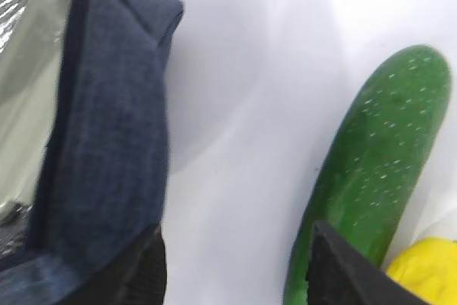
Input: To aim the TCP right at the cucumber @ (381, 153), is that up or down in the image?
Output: Up.
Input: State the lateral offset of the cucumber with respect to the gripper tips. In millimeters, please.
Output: Right by 67 millimeters.
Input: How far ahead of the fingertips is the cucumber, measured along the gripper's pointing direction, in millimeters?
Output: 55 millimeters.
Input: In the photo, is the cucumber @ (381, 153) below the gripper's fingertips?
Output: No.
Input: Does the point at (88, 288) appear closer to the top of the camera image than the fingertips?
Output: No.
